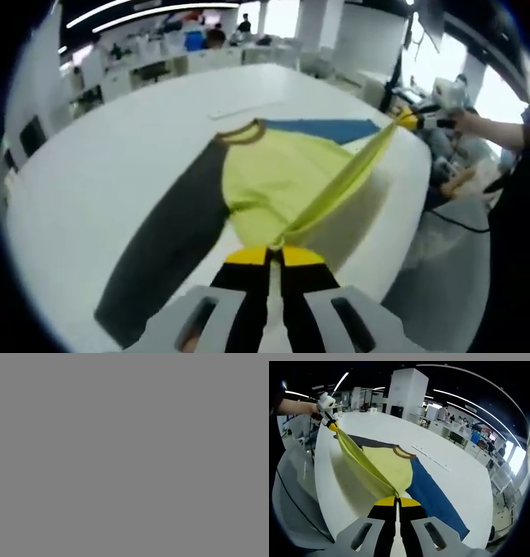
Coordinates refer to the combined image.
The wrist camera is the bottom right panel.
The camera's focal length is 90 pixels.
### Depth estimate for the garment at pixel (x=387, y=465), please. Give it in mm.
370 millimetres

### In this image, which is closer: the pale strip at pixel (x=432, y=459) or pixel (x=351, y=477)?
pixel (x=351, y=477)

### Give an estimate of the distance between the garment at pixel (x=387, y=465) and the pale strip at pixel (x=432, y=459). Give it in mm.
273 millimetres

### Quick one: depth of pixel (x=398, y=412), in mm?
2594 millimetres

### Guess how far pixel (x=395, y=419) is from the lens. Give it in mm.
1131 millimetres

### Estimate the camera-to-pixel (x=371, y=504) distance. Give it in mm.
222 millimetres

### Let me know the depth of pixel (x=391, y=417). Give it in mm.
1260 millimetres

